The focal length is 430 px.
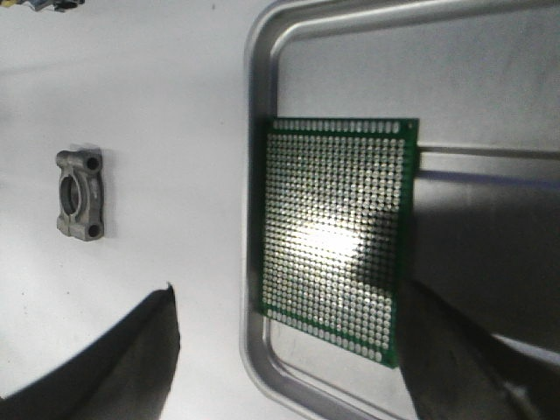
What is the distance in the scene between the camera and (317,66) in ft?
0.484

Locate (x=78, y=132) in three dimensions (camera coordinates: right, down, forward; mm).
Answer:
(-125, -42, 273)

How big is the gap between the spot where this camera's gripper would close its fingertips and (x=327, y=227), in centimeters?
4.4

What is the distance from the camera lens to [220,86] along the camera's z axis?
0.604ft

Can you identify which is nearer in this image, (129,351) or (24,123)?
(129,351)

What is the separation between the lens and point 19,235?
1.184 feet

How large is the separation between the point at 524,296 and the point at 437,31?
0.246 feet

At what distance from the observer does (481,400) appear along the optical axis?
0.235 feet

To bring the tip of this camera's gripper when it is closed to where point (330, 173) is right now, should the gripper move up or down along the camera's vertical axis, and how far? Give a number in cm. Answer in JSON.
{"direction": "up", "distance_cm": 4.1}

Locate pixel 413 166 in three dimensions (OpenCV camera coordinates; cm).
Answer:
(4.0, -1.0, 12.9)

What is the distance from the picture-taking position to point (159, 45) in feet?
0.685

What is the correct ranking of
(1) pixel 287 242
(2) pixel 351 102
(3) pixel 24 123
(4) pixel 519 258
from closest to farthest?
(4) pixel 519 258 → (2) pixel 351 102 → (1) pixel 287 242 → (3) pixel 24 123

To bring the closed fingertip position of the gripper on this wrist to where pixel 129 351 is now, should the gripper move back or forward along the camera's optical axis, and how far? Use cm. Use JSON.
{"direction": "back", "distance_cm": 3.2}

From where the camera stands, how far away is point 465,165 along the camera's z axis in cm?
12.0

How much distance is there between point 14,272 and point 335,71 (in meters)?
0.358

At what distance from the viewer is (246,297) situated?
174mm

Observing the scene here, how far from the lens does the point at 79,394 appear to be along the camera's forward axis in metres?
0.070

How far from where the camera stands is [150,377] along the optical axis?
0.312 feet

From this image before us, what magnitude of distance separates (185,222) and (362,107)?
0.111 metres

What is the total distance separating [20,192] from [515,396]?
0.375 meters

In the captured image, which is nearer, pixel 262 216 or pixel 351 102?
pixel 351 102

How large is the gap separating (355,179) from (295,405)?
8.9 cm

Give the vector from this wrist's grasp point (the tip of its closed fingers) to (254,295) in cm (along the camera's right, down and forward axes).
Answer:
(-1.2, 0.7, 5.7)

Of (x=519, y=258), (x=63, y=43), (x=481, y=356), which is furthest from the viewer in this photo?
(x=63, y=43)

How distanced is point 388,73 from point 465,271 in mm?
62

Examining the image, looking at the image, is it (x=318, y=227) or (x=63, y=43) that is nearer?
(x=318, y=227)

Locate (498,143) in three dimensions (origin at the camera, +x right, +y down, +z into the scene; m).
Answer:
(0.058, -0.015, 0.114)
